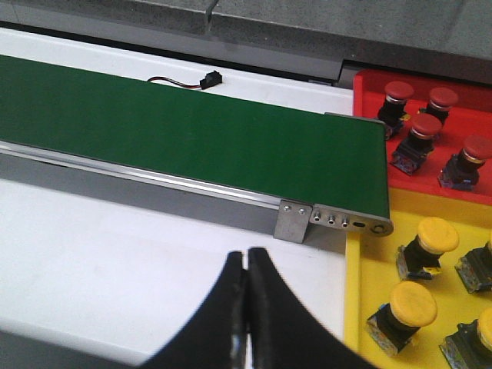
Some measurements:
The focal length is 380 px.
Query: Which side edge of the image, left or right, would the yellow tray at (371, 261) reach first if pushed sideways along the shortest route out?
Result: right
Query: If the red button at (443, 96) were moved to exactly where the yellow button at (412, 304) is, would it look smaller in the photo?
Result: no
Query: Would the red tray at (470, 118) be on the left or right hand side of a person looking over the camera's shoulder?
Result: right
